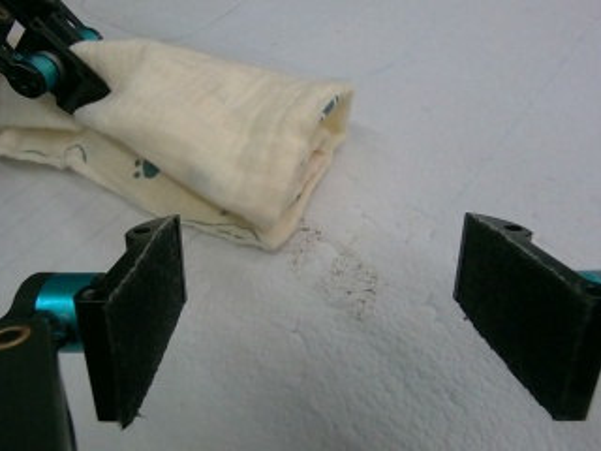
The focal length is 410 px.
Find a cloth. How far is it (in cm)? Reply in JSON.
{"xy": [209, 138], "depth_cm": 15.6}
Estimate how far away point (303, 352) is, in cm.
13.7
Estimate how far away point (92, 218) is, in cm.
19.0
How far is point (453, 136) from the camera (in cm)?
18.5
